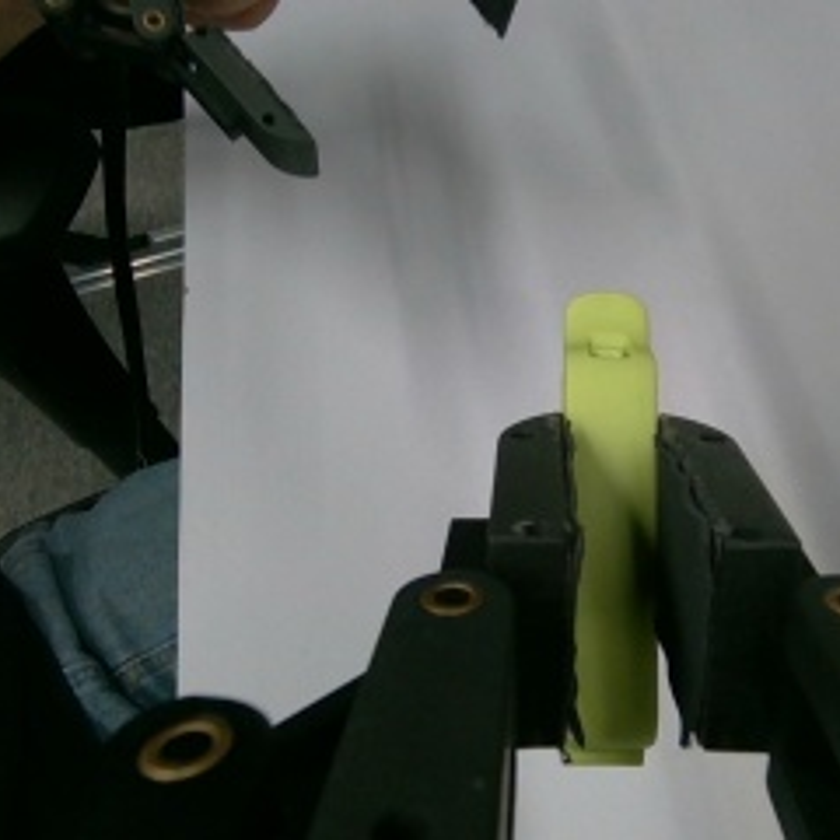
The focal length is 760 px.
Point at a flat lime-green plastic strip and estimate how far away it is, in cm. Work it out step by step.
Location: (610, 526)
Endpoints: (610, 292), (610, 764)
Size in the image = 764 - 292 = 472 px
True size: about 5.8 cm
Distance = focal length * true size / size in the image = 760 * 5.8 / 472 = 9.3 cm
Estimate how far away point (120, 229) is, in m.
0.391
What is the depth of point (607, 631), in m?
0.088
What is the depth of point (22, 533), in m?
0.399
